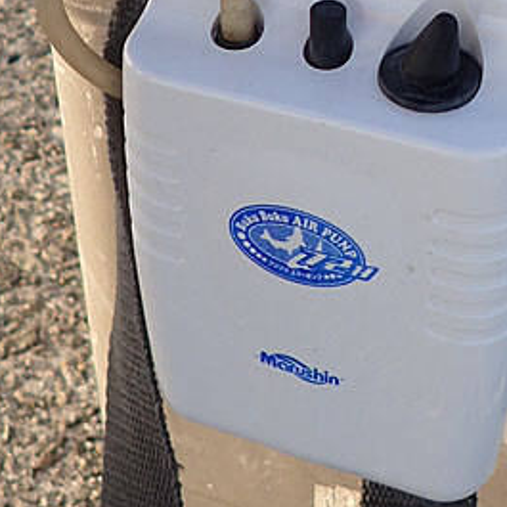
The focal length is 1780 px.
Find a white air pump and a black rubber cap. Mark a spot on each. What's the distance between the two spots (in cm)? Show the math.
White air pump: at (341, 186), depth ≈ 48.5 cm
Black rubber cap: at (431, 69), depth ≈ 46.9 cm
Offset in the image plane ≈ 3.9 cm
Depth offset = 48.5 − 46.9 = 1.6 cm
Straight-line distance = √(offset in the image plane² + depth offset²) = √(3.9² + 1.6²) = 4.2 cm
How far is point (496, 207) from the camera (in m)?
0.474
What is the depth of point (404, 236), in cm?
48.7
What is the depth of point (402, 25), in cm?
48.8
